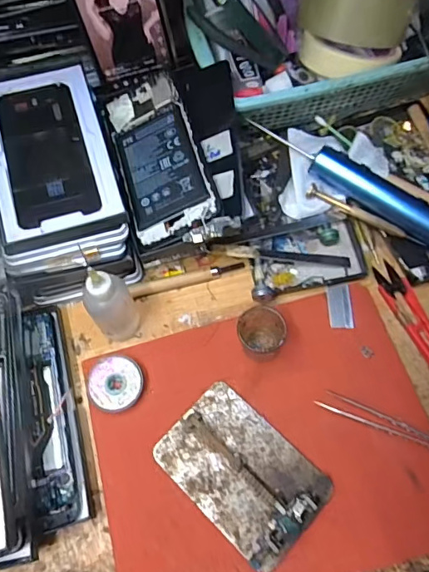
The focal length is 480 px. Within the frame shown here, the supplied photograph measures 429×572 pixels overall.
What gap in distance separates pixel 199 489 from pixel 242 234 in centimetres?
21.6

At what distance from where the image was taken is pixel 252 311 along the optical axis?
1.215 ft

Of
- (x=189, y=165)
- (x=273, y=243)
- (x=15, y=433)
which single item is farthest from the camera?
(x=273, y=243)

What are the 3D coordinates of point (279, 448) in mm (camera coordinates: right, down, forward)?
(49, 123, 368)

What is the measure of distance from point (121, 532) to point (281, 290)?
228 mm

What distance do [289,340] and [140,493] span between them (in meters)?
0.167

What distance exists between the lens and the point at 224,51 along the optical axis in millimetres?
464

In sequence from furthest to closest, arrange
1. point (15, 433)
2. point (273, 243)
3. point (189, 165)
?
point (273, 243) → point (189, 165) → point (15, 433)

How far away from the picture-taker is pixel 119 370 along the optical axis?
1.273 feet

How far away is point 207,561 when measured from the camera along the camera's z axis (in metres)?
0.342

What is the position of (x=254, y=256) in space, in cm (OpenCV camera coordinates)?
(3.5, -2.6, 41.9)

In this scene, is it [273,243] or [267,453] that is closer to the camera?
[267,453]

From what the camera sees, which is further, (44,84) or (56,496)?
(44,84)

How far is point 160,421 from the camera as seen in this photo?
0.384 m

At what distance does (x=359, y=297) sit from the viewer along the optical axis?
41.6 cm

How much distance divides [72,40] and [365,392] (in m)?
0.392

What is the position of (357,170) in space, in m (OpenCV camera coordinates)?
(0.124, -0.102, 0.423)

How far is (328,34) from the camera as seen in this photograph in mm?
460

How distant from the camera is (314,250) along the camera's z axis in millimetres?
438

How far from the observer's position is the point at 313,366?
0.392 m

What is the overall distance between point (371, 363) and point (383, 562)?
0.457 ft

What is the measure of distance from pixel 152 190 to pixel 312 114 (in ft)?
0.608
